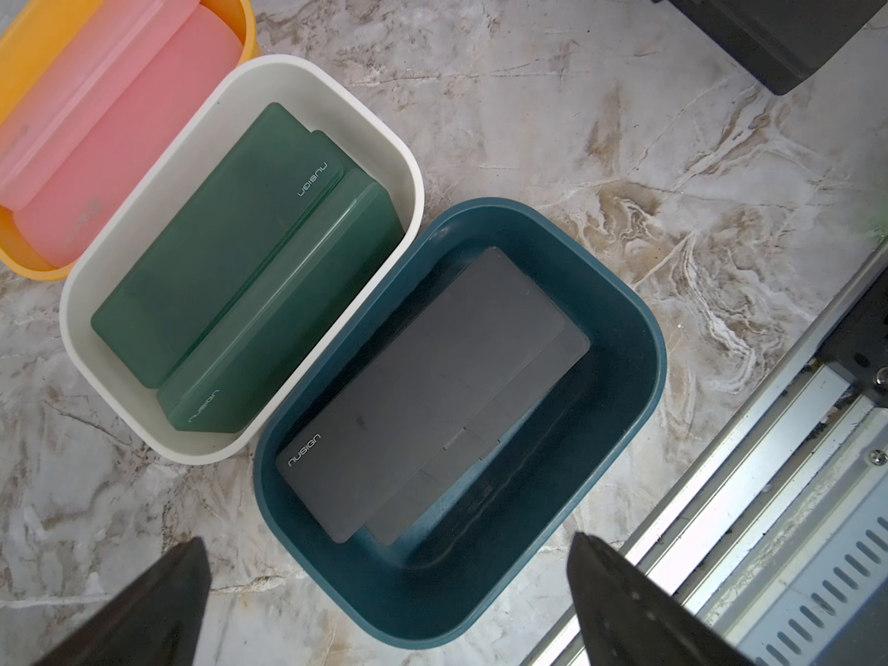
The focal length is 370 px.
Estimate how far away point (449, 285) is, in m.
0.237
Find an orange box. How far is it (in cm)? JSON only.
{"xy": [48, 24], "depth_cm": 28.1}
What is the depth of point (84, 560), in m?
0.310
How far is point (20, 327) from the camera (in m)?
0.330
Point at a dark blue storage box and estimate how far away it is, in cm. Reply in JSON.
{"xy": [414, 588], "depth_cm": 26.0}
